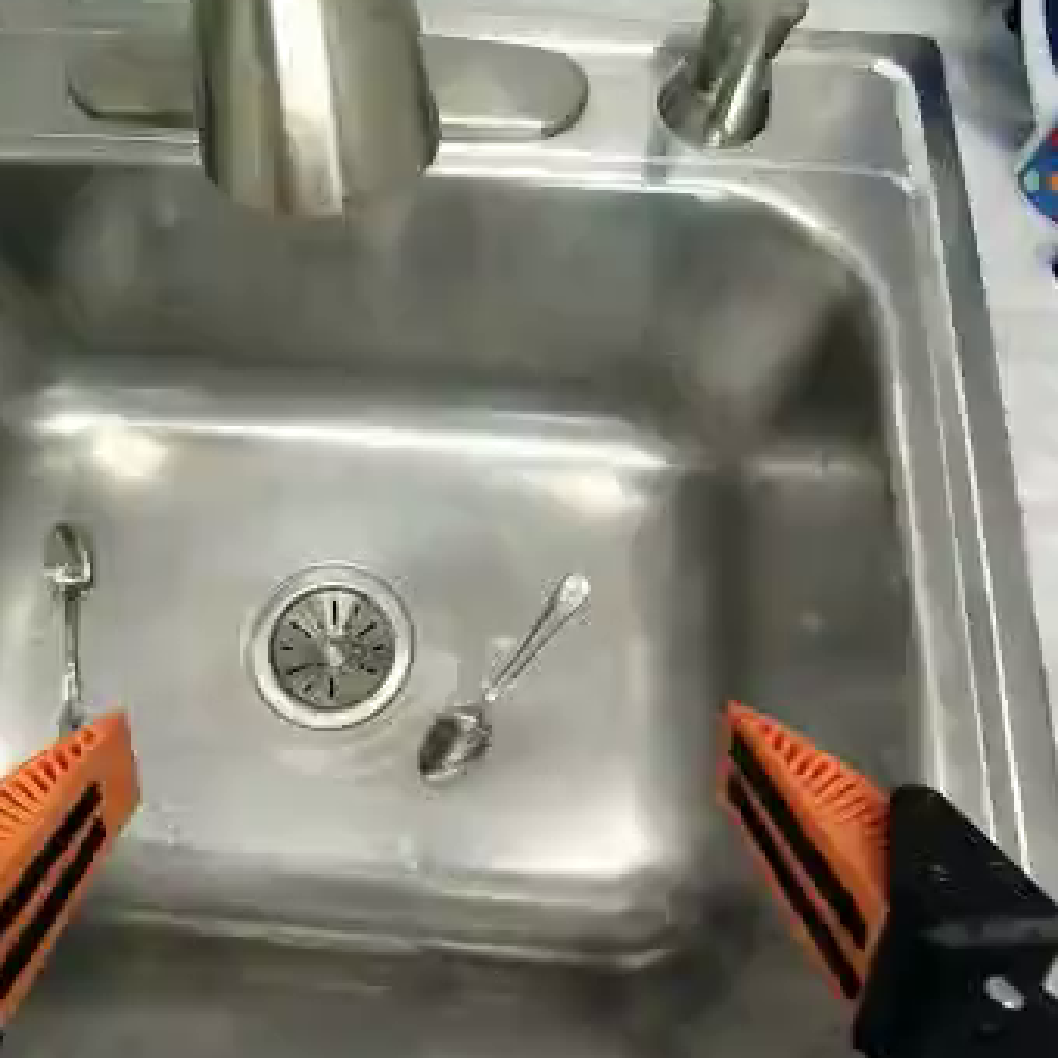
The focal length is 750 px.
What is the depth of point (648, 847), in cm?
44.8
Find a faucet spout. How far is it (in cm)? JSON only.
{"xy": [318, 119], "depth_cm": 14.8}
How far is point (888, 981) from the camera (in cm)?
11.6
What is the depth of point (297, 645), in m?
0.514
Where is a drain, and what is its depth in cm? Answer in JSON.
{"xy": [334, 633], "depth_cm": 51.5}
